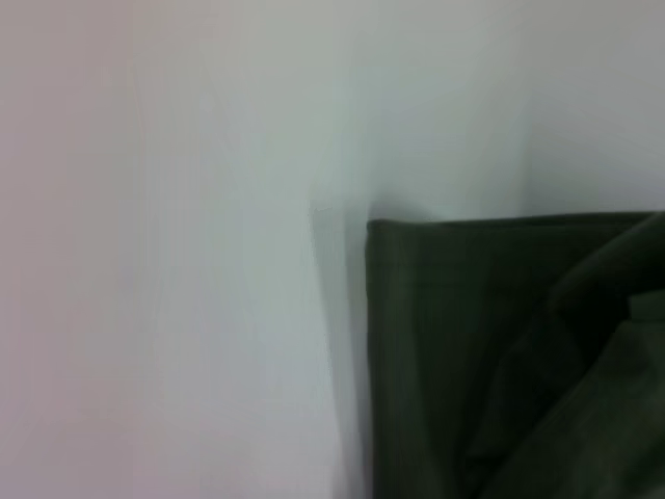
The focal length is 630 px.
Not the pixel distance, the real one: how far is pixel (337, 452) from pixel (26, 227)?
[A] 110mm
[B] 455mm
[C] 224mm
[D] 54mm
[A] 110mm

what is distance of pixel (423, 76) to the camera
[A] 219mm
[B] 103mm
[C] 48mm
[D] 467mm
[A] 219mm

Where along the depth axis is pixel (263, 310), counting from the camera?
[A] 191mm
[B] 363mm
[A] 191mm

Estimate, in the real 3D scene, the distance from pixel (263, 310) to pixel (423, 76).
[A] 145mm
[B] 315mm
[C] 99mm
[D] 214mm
[C] 99mm

